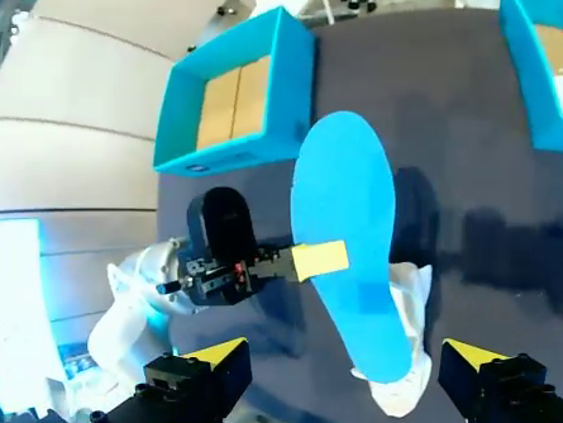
What's the depth to the point at [387, 128], in cm? Roughly is fine.
That's 43 cm.
which one is more distant the point at [303, 39] or the point at [152, 108]
Probably the point at [152, 108].
Depth to the point at [449, 369], please. Report lengths in cm. Roughly is fine.
Approximately 8 cm.
Depth of the point at [454, 257] from the viewer, in cm? Roughly is fine.
Approximately 35 cm.
I want to know how far the point at [308, 394] is from the camera. Report lengths in cm. Roughly is fine.
I'd estimate 49 cm.
Distance from camera to the point at [304, 138]: does it exceed 80 cm? Return a boolean.
false
